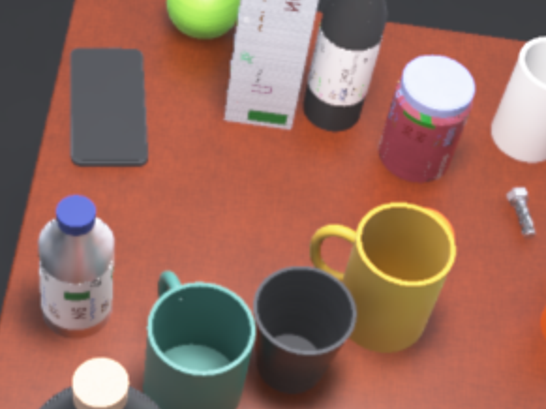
The nearer to the camera, of pixel 331,312 and the phone at 107,107, is pixel 331,312.
The distance from the camera to pixel 19,47 is two hundred fifteen centimetres.
In the comparison between pixel 47,75 and the bottle at 75,269, the closer to the camera is the bottle at 75,269.
Pixel 130,160 has a depth from the camera of one hundred fifteen centimetres.
Given pixel 374,244 and pixel 19,137, the farther one from the lens is pixel 19,137.
